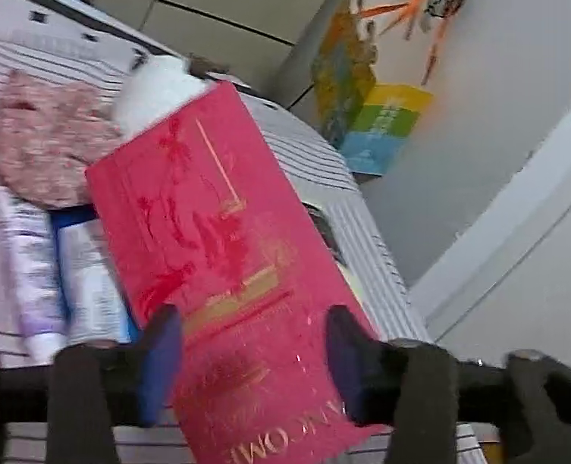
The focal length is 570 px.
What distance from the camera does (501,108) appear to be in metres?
0.749

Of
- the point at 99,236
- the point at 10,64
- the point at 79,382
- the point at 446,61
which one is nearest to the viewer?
the point at 79,382

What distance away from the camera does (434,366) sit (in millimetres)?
96

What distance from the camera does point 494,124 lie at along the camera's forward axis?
0.756 metres

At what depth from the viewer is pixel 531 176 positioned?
718mm

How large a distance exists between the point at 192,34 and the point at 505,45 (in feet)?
2.103

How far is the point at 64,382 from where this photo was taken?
8.6 centimetres

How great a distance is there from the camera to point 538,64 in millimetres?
703

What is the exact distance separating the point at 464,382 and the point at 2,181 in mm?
278

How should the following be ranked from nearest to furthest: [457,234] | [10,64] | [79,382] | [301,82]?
[79,382], [10,64], [457,234], [301,82]

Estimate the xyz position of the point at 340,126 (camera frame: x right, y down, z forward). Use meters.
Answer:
(0.087, -0.165, 0.878)

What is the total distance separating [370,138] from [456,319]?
0.335 metres

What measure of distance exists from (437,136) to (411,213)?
0.126 meters

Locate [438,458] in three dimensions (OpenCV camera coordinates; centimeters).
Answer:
(2.0, 2.9, 6.7)

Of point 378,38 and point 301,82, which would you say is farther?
point 301,82

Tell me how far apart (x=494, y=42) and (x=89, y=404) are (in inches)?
32.96

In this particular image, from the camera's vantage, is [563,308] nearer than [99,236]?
No

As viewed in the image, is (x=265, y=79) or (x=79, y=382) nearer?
(x=79, y=382)

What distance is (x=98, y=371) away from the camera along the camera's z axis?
0.307 ft

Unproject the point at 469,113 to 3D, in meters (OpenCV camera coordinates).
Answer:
(0.275, -0.172, 0.800)

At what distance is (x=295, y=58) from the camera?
1.226 m

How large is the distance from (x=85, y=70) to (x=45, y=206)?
0.583 ft

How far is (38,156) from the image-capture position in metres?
0.296
